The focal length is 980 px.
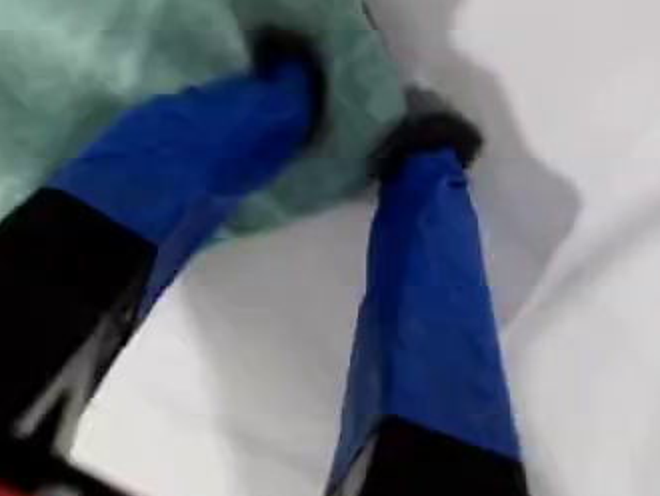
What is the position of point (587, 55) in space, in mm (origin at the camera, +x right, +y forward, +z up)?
(54, 201, 40)

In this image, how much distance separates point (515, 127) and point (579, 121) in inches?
0.55

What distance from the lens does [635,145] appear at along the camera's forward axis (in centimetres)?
20.4

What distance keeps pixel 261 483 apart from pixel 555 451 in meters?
0.089

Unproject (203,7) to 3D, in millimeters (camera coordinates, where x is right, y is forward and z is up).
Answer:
(-24, 186, 45)

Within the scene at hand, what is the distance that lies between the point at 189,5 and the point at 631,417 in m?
0.137

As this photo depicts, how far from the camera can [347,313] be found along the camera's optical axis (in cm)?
25.1

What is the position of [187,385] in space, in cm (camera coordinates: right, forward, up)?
(-4.0, 28.3, -3.9)

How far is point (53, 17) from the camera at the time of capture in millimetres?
206

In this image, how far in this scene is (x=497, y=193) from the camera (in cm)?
22.1

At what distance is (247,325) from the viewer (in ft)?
0.873

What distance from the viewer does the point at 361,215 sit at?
23.9 cm

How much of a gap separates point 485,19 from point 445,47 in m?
0.011

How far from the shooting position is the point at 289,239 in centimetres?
24.9

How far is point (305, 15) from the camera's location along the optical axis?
0.613 feet

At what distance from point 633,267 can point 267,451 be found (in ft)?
0.394

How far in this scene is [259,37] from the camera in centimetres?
18.9
